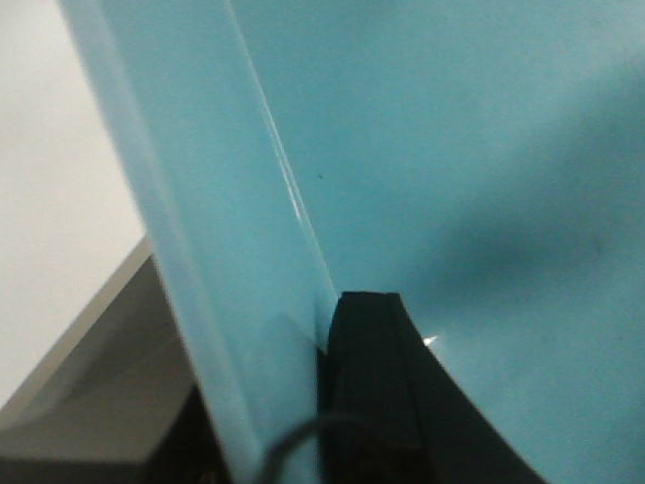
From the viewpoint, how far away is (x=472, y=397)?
6.45 inches

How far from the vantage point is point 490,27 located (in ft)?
0.483

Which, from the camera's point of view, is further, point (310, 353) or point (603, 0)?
point (603, 0)

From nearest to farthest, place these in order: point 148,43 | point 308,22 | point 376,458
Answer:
point 376,458 < point 148,43 < point 308,22

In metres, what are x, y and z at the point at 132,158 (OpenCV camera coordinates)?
(-0.049, -0.021, 0.136)

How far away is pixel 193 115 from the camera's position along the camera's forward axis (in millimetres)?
93

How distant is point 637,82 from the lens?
0.506 ft

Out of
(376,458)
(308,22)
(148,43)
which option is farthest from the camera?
(308,22)

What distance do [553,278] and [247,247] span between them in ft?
0.344

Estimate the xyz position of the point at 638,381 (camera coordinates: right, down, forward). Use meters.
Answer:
(0.091, 0.040, 0.164)

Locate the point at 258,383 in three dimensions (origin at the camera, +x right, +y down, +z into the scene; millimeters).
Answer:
(-8, 19, 73)

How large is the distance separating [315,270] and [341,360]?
0.056m

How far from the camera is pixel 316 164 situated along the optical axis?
0.483 feet

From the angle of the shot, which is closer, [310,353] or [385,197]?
[310,353]

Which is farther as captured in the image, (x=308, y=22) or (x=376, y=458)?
(x=308, y=22)

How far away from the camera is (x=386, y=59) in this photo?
0.145 meters

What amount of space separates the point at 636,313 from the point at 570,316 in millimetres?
18

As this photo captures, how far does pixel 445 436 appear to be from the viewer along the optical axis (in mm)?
67

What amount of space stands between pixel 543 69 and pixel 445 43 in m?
0.028

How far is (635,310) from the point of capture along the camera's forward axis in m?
0.163

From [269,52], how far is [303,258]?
0.178 ft

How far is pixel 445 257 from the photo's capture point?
16.0cm

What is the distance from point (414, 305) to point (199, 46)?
0.096 m
